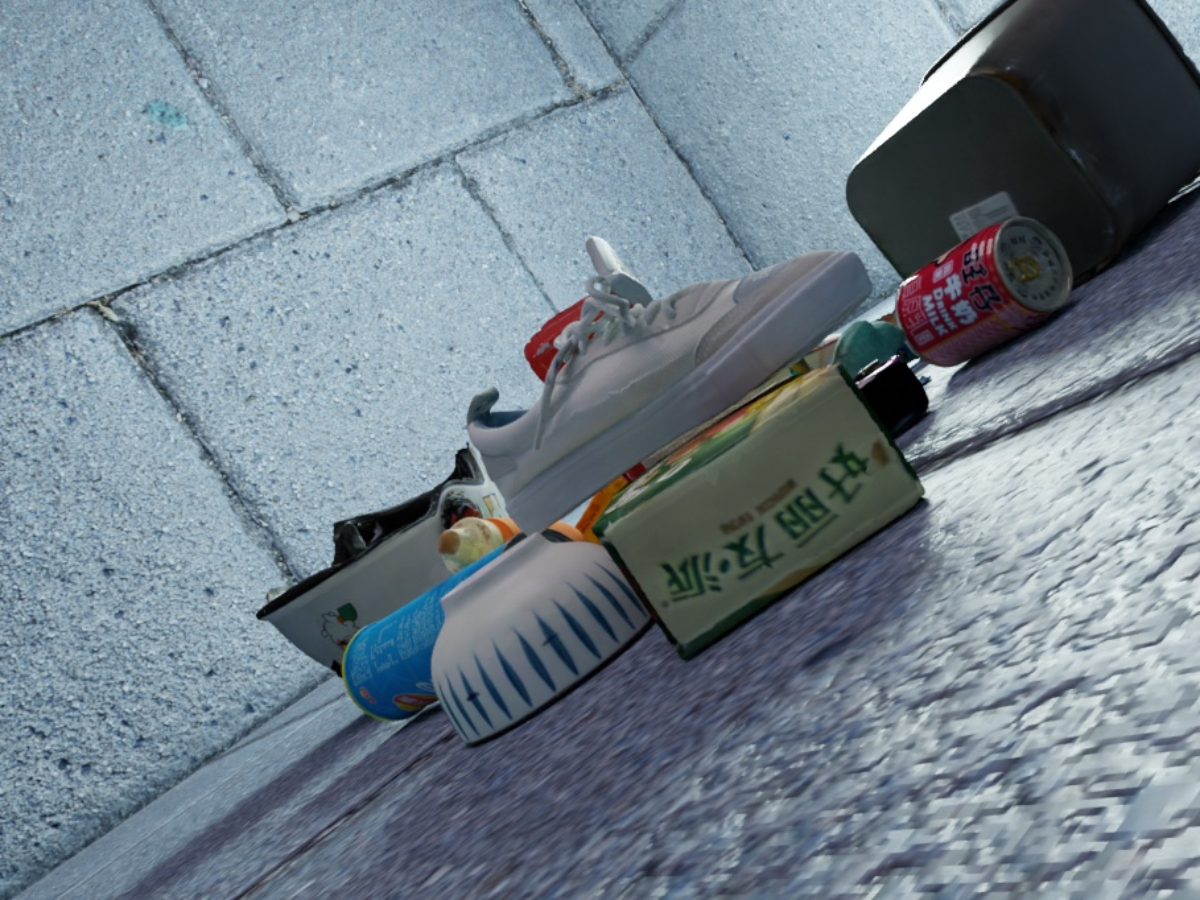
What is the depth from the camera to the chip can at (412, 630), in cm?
77.8
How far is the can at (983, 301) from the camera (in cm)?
74.0
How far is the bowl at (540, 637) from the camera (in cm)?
59.4
